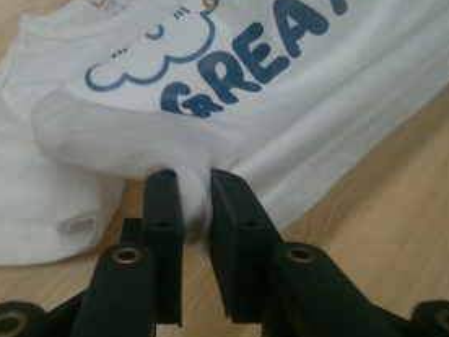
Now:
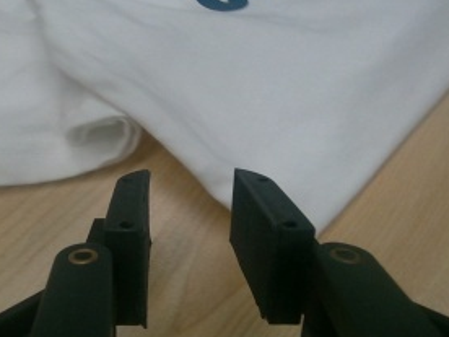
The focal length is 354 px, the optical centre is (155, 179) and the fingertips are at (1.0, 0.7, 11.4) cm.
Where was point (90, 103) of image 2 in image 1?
[73, 202]
